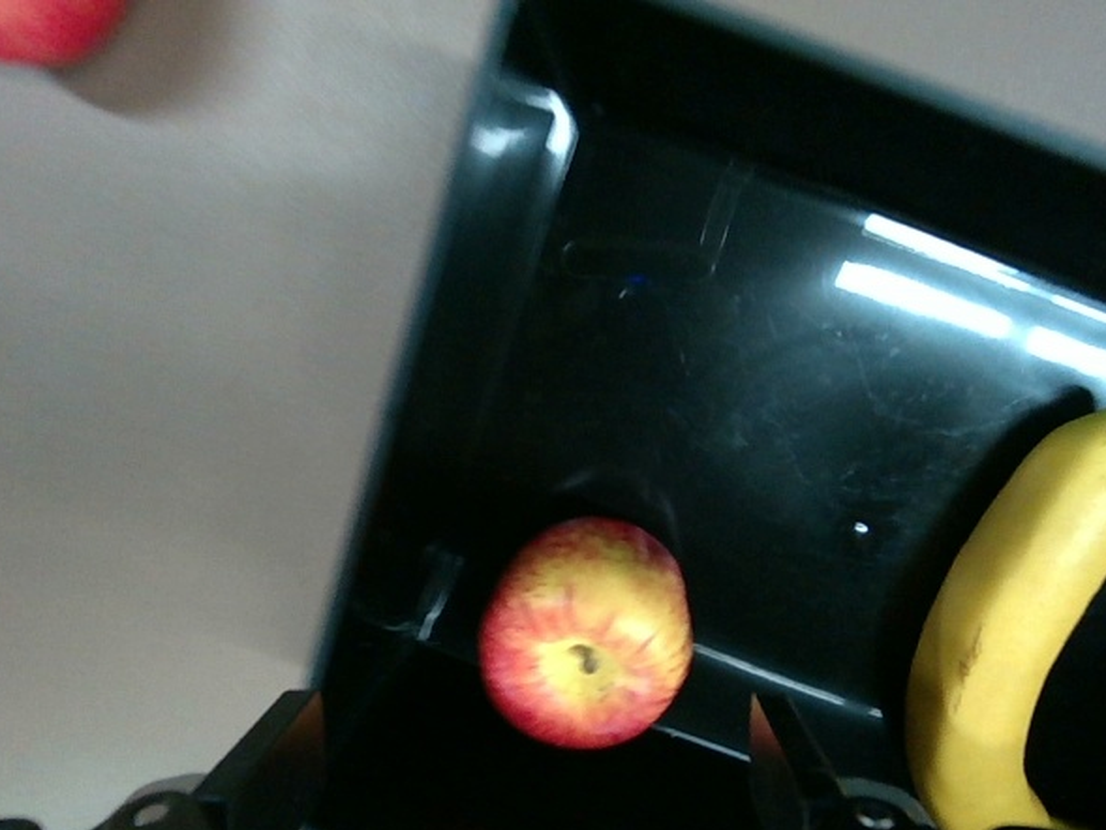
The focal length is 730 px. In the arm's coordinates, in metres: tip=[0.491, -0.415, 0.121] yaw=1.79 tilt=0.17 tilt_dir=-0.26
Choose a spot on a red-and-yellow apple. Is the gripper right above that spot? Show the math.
Red-and-yellow apple: pixel (586, 633)
Going straight down, the gripper lands at: (564, 612)
Gap right in the picture ≈ 0.007 m
Gap up in the picture ≈ -0.007 m
Picture right, in the arm's axes = (cos(yaw), sin(yaw)) = (cos(1.79), sin(1.79)) = (-0.217, 0.976)
Picture up, in the arm's axes = (-sin(yaw), cos(yaw)) = (-0.976, -0.217)
Move = gap right · picture right + gap up · picture up = 0.007 · (-0.217, 0.976) + (-0.007) · (-0.976, -0.217) = (0.005, 0.008) m
Target = tip + move = (0.491, -0.415) + (0.005, 0.008) = (0.496, -0.407) m
Distance to move = √(0.005² + 0.008²) = 0.009 m
Lined up (within 0.02 m)? 0.009 < 0.02, so yes
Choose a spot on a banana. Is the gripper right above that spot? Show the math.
Banana: pixel (1016, 637)
Going straight down, the gripper lands at: (564, 612)
Gap right in the picture ≈ 0.148 m
Gap up in the picture ≈ -0.018 m
Picture right, in the arm's axes = (cos(yaw), sin(yaw)) = (cos(1.79), sin(1.79)) = (-0.217, 0.976)
Picture up, in the arm's axes = (-sin(yaw), cos(yaw)) = (-0.976, -0.217)
Move = gap right · picture right + gap up · picture up = 0.148 · (-0.217, 0.976) + (-0.018) · (-0.976, -0.217) = (-0.015, 0.148) m
Target = tip + move = (0.491, -0.415) + (-0.015, 0.148) = (0.476, -0.267) m
Distance to move = √((-0.015)² + 0.148²) = 0.149 m
Lined up (within 0.02 m)? 0.149 ≥ 0.02, so no
